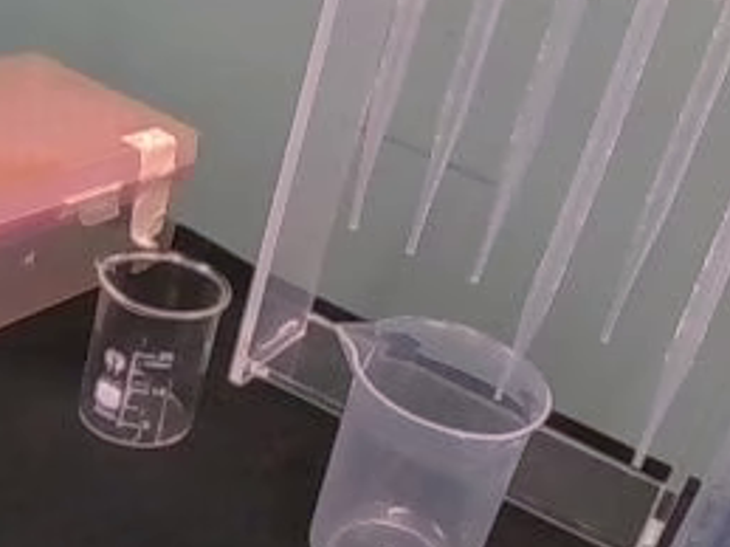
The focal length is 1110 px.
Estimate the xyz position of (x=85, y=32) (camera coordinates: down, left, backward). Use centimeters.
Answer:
(-16.6, 18.9, -79.8)

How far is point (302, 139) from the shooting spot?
0.354 metres

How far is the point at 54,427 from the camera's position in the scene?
0.351 m

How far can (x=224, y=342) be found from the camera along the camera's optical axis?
413 mm

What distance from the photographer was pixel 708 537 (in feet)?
0.923

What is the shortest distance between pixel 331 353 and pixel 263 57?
0.365 metres

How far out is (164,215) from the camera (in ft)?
1.426

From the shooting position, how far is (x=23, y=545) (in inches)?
12.09

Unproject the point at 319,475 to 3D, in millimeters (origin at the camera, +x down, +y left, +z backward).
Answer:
(65, 14, -361)

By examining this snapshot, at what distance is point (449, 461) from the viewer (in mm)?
289

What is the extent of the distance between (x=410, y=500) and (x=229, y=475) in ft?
0.246

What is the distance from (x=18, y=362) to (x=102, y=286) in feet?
0.200

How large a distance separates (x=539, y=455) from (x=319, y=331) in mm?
96

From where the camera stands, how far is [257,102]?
75.0cm

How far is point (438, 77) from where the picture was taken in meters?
0.652

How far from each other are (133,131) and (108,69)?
15.91 inches

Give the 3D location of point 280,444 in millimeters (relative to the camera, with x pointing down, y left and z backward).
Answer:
(56, 27, -369)

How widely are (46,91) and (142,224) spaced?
0.060 metres
